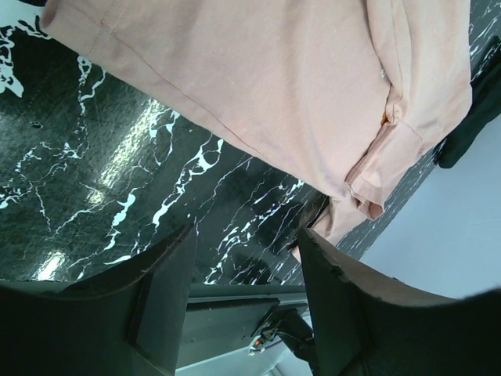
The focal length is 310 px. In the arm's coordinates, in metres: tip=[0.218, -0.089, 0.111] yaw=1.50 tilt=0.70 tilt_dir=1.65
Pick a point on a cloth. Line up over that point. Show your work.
Cloth: pixel (293, 80)
Where the gripper would land: (151, 136)
Gap right in the picture ≈ 0.125 m
Gap up in the picture ≈ 0.008 m
Picture right, in the arm's axes = (cos(yaw), sin(yaw)) = (cos(1.50), sin(1.50)) = (0.071, 0.997)
Picture up, in the arm's axes = (-sin(yaw), cos(yaw)) = (-0.997, 0.071)
Move = gap right × picture right + gap up × picture up = 0.125 × (0.071, 0.997) + 0.008 × (-0.997, 0.071) = (0.001, 0.125) m
Target = tip + move = (0.218, -0.089) + (0.001, 0.125) = (0.219, 0.036) m
Distance to move = √(0.001² + 0.125²) = 0.125 m
Lined up already (within 0.02 m)? 0.125 ≥ 0.02, so no
